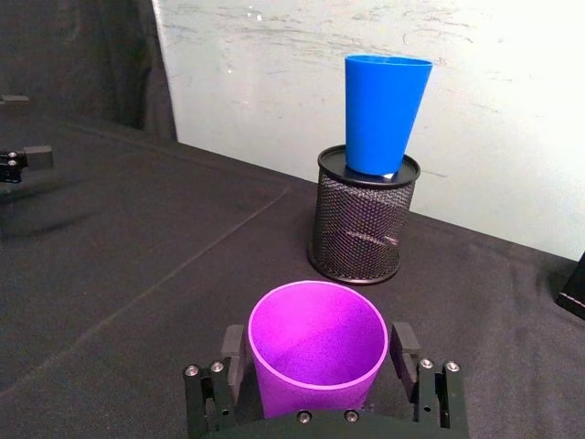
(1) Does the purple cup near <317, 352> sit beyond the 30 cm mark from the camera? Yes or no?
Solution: no
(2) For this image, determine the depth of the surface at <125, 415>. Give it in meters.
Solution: 0.202 m
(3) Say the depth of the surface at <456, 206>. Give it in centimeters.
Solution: 67.1 cm
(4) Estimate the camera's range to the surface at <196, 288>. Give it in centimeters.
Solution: 29.6 cm
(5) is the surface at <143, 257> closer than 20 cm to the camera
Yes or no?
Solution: no
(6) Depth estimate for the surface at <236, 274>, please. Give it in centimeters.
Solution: 31.5 cm
